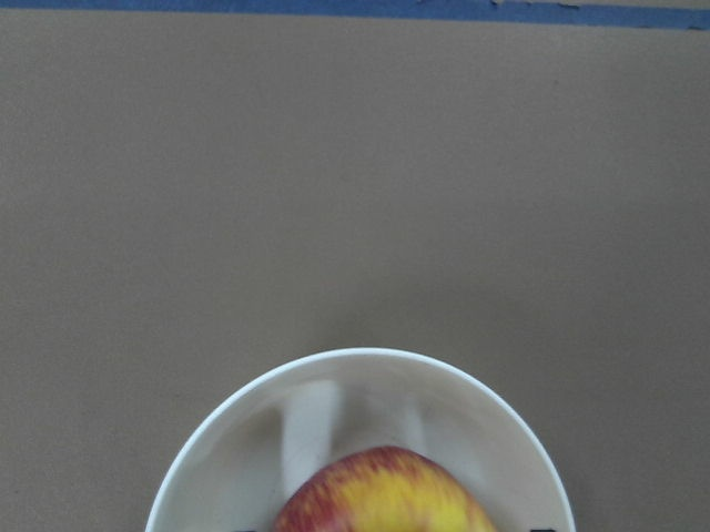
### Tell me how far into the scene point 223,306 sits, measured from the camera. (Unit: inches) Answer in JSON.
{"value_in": 7}

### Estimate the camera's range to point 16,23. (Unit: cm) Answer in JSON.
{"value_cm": 20}

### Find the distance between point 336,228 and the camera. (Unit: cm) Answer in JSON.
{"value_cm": 20}

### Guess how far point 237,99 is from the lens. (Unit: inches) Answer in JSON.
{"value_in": 8}

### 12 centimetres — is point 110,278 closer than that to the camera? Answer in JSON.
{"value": false}

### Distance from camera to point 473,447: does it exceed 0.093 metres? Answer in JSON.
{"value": true}

